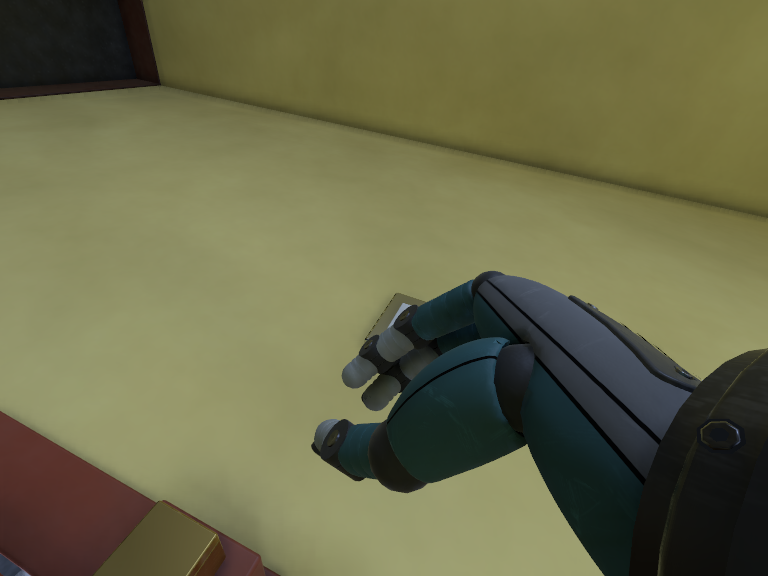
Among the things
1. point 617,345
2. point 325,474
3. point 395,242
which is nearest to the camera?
point 617,345

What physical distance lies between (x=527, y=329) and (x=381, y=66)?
1021 millimetres

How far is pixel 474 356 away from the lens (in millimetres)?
79

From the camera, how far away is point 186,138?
2.571ft

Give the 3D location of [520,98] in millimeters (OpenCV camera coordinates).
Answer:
(319, -443, 846)

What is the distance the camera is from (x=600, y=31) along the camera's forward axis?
73.6 cm

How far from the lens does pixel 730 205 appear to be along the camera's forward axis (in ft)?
2.63

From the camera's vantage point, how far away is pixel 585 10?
0.73 metres

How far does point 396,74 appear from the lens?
92.0 centimetres

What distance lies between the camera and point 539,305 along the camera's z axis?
0.09 m

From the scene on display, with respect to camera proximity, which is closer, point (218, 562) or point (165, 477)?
point (218, 562)

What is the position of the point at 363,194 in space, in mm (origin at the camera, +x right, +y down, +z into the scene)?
(-36, -165, 640)

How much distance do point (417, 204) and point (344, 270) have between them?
0.25 meters

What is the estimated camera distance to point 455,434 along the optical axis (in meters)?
0.08

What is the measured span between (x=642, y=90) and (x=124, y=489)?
103.1 cm

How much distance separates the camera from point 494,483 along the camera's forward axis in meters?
0.25

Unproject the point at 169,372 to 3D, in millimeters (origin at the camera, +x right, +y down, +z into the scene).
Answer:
(-173, 68, 293)

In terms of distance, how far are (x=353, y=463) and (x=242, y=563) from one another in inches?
4.35

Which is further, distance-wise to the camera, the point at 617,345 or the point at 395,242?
the point at 395,242

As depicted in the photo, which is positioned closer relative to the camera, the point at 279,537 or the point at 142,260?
the point at 279,537

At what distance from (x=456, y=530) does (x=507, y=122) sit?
0.90m

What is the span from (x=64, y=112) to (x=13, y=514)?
0.99m

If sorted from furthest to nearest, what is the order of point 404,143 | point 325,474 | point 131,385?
point 404,143, point 131,385, point 325,474
